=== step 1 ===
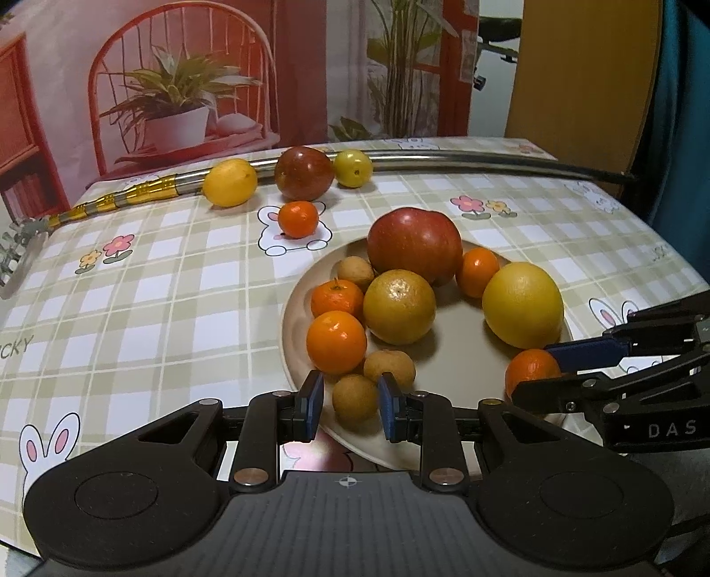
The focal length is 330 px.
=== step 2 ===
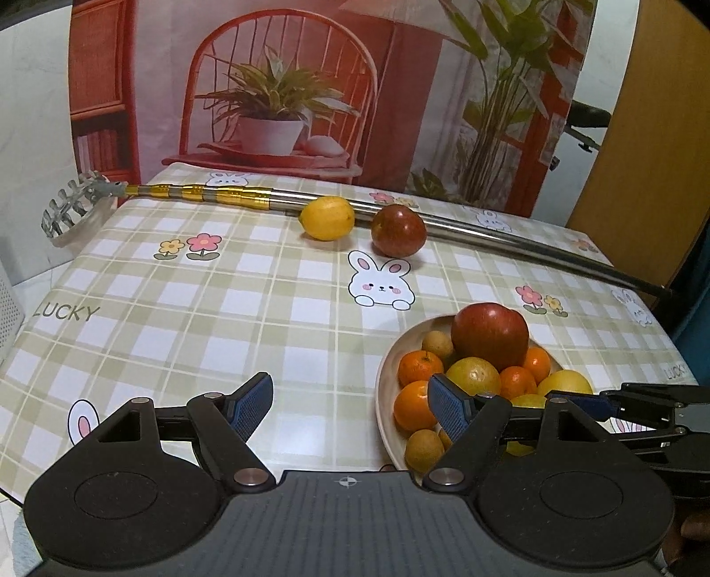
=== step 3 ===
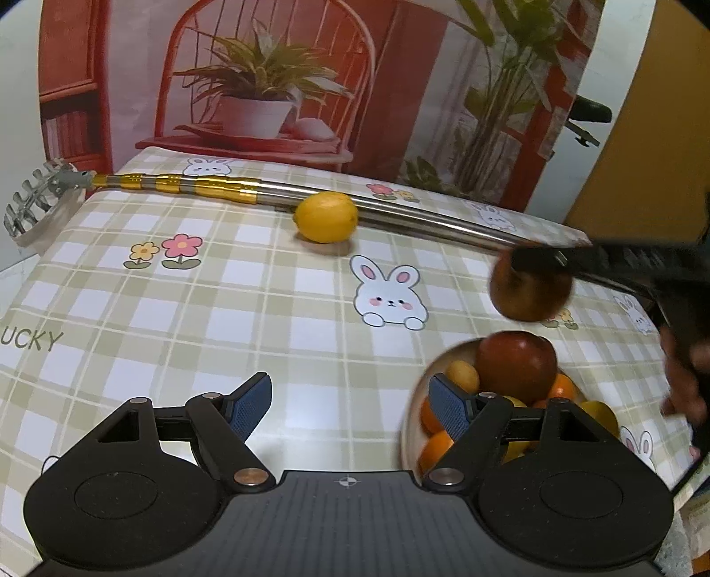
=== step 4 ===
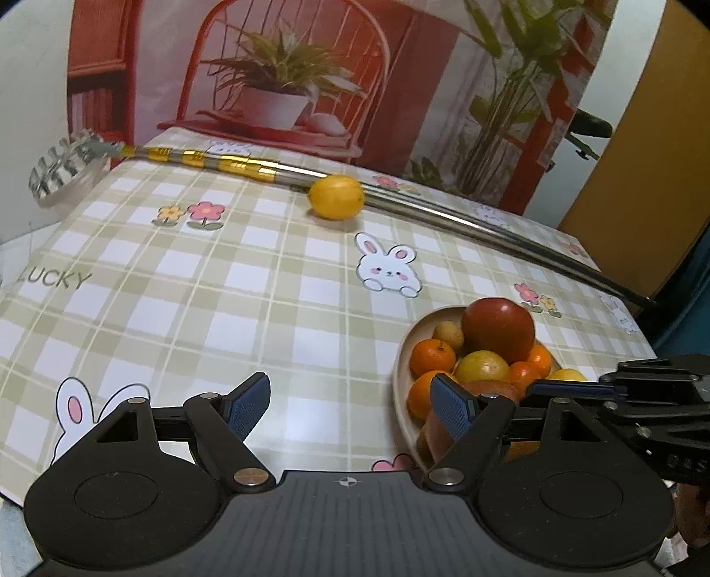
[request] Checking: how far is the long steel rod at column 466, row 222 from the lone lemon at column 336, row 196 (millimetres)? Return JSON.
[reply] {"value_mm": 203}
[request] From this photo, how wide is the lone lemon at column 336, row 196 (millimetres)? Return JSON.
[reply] {"value_mm": 64}
